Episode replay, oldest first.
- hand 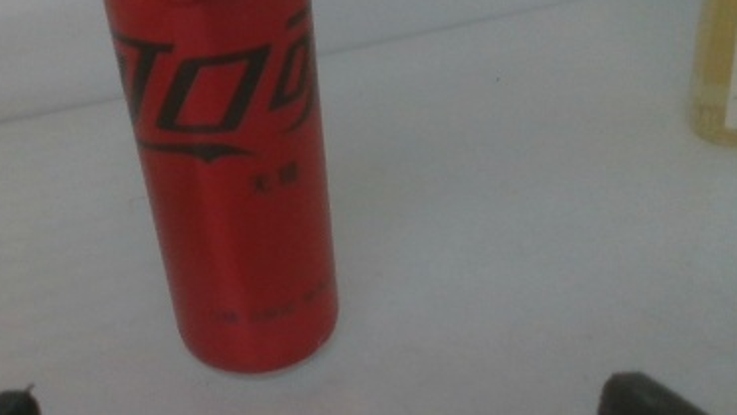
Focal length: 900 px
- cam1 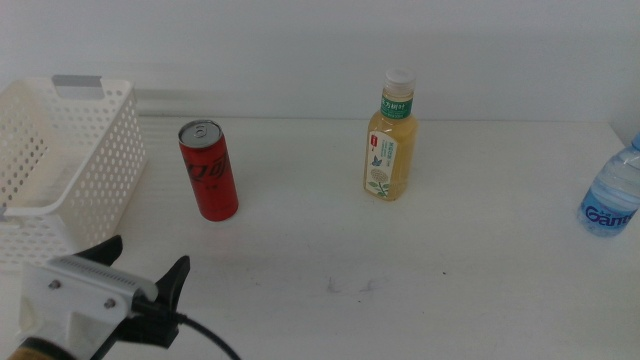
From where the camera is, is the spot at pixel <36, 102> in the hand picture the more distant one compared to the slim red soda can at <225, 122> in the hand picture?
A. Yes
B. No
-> A.
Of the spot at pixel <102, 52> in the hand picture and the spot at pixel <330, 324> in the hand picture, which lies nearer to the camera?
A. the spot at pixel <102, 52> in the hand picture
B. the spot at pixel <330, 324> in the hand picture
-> B.
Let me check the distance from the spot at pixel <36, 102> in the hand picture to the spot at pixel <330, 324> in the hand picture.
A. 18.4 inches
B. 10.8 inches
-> B.
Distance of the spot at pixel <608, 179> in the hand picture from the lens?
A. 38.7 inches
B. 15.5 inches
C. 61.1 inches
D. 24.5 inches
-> B.
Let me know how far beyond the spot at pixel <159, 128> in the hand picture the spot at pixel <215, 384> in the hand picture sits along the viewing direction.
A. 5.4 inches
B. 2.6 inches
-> B.
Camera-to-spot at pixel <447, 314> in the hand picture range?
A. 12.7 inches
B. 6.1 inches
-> A.
